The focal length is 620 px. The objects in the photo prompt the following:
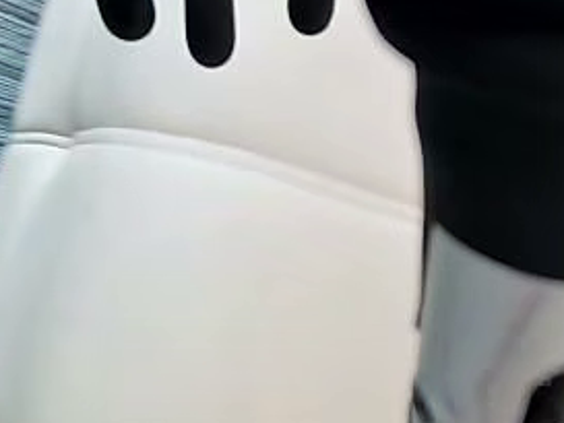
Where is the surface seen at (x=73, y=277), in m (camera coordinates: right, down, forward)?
(-0.097, 0.030, 0.294)

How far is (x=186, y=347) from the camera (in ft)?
0.905

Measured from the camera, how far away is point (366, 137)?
0.299 metres

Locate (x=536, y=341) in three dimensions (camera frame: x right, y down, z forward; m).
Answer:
(0.030, 0.015, 0.075)

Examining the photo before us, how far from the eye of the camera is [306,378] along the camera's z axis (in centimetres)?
29.4

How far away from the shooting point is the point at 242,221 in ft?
0.920

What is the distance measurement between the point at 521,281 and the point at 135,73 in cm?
26.3

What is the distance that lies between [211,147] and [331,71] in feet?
0.220

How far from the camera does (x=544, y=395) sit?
0.080m

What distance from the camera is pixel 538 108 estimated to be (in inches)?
2.23

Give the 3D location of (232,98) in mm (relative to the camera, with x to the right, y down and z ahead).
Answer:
(-23, -53, 283)

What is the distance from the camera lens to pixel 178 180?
0.283m

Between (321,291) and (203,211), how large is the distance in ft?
0.218

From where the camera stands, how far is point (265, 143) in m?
0.283

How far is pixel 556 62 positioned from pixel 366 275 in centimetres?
25.7

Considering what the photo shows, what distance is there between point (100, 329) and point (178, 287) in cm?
4.1

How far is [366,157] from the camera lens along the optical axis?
11.80 inches
